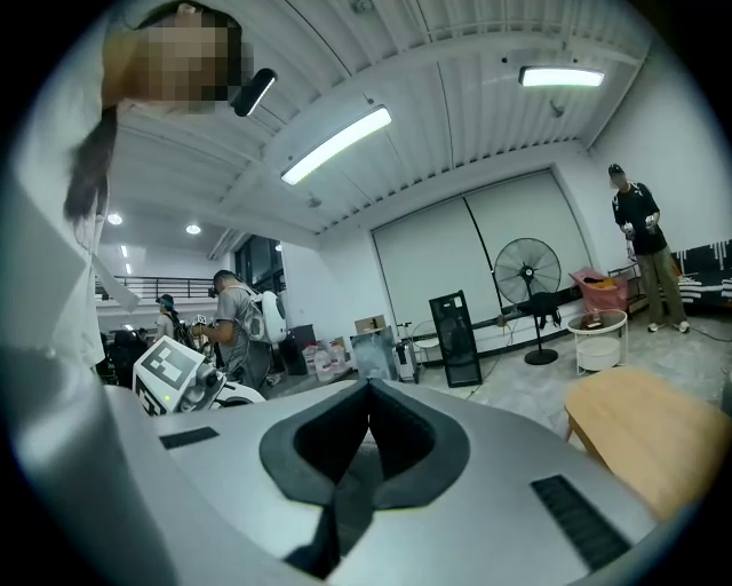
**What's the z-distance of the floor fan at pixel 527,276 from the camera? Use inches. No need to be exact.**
That's 62in.

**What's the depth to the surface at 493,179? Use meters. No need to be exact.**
That's 2.13m.

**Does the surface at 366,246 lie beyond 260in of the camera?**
No.

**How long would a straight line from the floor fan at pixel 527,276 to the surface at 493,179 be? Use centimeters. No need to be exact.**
The distance is about 178cm.

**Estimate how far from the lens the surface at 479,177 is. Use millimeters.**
Close to 2163mm.

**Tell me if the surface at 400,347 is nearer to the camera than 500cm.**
Yes.

